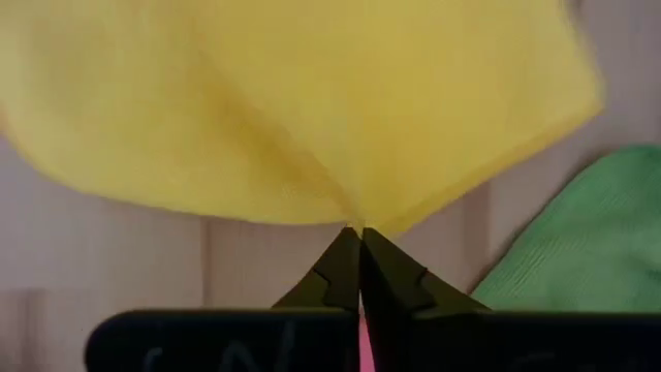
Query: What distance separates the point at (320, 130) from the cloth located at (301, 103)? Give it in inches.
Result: Just about 0.6 inches.
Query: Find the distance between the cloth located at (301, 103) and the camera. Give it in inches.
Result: Approximately 5.7 inches.
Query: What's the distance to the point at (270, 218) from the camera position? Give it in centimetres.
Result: Estimated at 14.7 centimetres.
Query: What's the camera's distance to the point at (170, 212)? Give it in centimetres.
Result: About 14.6 centimetres.
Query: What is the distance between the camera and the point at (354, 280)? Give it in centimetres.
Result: Roughly 7.0 centimetres from the viewpoint.
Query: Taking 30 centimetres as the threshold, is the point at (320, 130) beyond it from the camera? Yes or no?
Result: no
